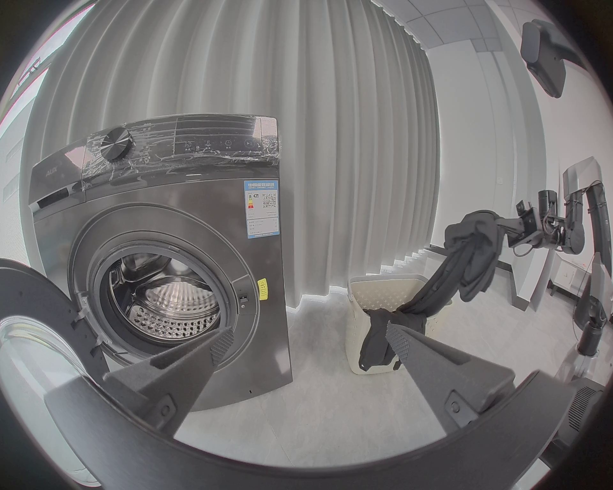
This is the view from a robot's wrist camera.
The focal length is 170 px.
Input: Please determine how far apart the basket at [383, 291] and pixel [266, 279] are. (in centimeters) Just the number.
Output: 56.4
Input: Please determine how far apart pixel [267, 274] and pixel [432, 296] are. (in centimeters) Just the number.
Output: 50.0
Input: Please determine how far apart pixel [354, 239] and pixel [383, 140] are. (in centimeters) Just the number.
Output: 76.8
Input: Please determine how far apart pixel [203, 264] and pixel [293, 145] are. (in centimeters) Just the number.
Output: 65.2
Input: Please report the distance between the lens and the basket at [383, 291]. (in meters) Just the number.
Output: 0.692
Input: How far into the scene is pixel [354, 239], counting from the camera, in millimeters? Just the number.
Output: 1170
